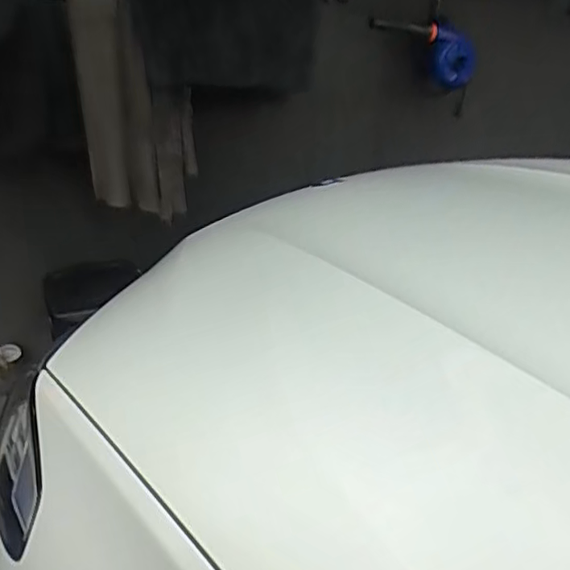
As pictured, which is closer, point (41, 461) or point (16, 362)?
point (41, 461)

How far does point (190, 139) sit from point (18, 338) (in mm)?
1073

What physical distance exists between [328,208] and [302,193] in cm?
6.6

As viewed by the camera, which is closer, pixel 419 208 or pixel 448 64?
pixel 419 208

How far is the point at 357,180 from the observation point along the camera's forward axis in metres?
1.332

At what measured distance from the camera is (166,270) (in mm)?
1111

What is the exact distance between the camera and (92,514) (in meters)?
0.646

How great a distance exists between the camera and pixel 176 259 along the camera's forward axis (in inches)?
44.24

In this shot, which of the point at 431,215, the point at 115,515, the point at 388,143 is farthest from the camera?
the point at 388,143

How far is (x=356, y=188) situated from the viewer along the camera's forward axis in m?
1.316

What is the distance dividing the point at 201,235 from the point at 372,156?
0.729m

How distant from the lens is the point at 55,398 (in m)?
0.735

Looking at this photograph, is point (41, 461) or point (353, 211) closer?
point (41, 461)

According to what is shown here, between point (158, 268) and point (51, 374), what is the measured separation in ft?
1.245

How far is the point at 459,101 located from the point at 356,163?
33.9 cm

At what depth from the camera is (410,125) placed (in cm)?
164.3

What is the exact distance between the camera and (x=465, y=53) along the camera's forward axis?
4.968 feet

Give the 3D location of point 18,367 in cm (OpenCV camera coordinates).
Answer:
(-88.7, 27.4, 193.6)

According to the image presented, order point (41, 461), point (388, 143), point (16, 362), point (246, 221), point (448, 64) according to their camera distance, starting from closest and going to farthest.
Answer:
point (41, 461), point (246, 221), point (448, 64), point (388, 143), point (16, 362)

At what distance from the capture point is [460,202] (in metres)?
1.341

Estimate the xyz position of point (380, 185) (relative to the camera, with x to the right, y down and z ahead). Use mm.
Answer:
(216, -225, 1318)

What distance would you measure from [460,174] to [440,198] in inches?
2.83

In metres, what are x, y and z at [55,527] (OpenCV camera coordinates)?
(-0.259, 0.275, 0.661)
